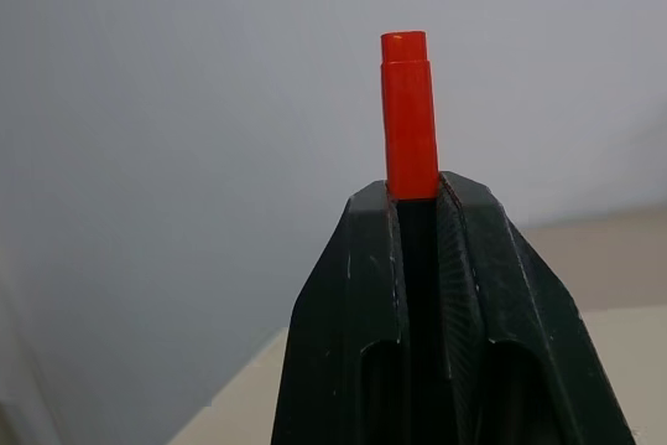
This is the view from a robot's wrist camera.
- the red-capped marker distance from viewpoint: 4 inches
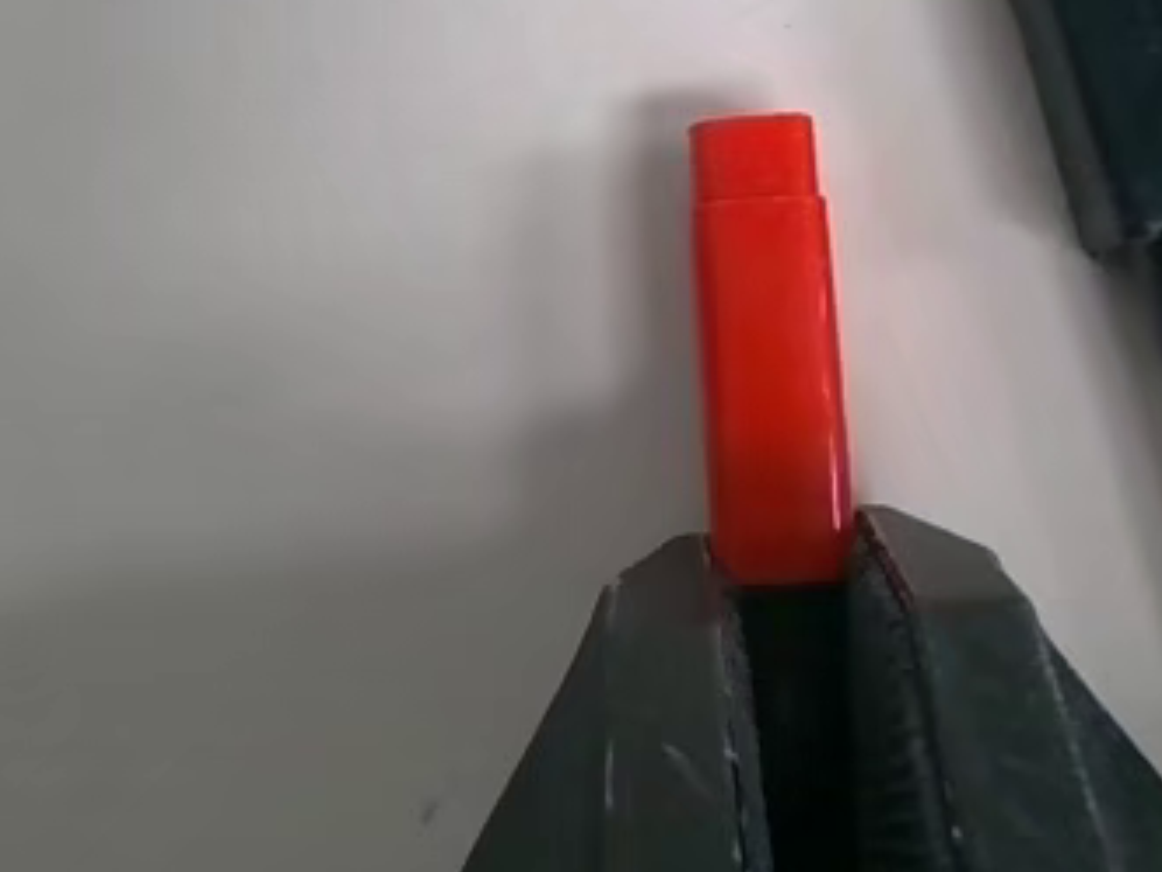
- the red-capped marker distance from viewpoint: 4 inches
